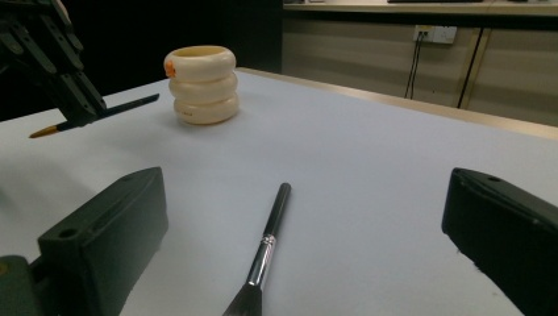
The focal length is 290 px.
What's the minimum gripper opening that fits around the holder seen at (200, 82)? 9.6 cm
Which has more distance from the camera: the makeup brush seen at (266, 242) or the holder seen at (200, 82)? the holder
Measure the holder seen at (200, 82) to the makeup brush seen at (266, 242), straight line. 26.3 cm
